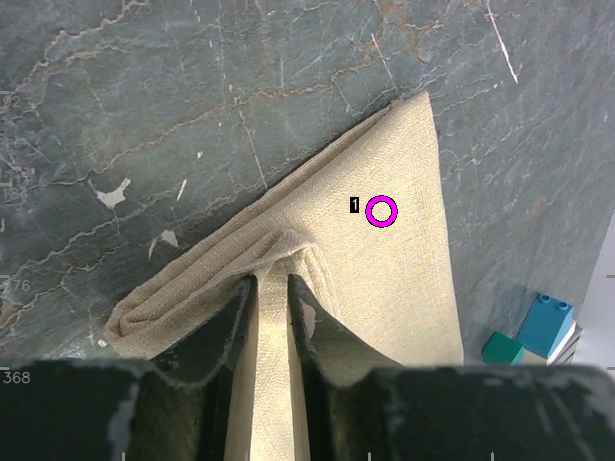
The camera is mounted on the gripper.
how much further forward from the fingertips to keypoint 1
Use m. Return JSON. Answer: {"result_m": 0.051}
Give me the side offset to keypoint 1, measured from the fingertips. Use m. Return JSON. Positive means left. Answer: {"left_m": -0.051}
